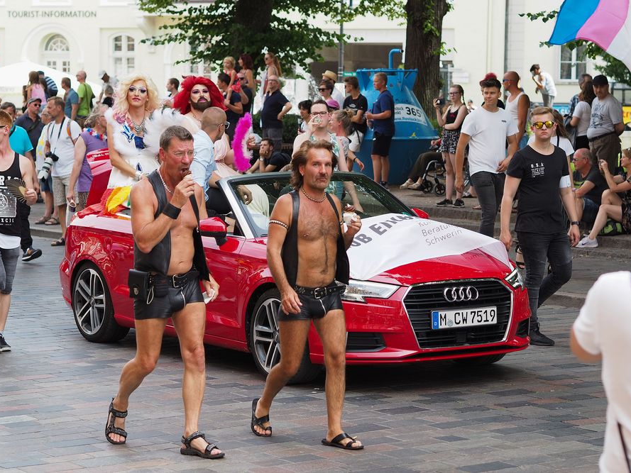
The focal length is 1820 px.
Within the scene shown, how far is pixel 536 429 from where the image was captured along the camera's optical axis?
10840 millimetres

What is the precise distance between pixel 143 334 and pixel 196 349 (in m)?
0.38

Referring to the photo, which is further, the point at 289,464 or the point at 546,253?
the point at 546,253

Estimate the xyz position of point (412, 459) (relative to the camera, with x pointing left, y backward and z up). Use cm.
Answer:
(-52, -977, -120)

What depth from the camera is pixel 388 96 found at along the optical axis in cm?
3141

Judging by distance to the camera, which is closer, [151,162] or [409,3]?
[151,162]

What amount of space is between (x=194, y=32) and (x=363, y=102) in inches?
432

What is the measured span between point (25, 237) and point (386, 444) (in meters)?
13.8

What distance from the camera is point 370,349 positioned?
40.4 feet

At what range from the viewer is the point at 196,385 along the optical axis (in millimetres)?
10084

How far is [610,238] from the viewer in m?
23.6

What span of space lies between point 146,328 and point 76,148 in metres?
13.8

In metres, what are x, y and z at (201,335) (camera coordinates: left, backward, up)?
(0.64, -10.23, -0.56)

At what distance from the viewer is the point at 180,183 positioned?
978 centimetres

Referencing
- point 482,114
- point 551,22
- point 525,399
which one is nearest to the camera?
point 525,399

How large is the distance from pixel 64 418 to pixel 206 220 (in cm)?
154

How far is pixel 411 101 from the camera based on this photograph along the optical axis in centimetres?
3492

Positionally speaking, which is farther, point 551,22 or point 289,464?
point 551,22

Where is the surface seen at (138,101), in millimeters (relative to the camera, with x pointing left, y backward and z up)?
(1539, -15828, 1174)

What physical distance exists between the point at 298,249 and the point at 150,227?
37.5 inches

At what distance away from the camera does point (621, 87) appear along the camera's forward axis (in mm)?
62135

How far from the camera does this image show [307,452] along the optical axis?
33.3 feet

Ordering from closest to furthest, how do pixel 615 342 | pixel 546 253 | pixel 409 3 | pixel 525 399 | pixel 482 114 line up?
1. pixel 615 342
2. pixel 525 399
3. pixel 546 253
4. pixel 482 114
5. pixel 409 3
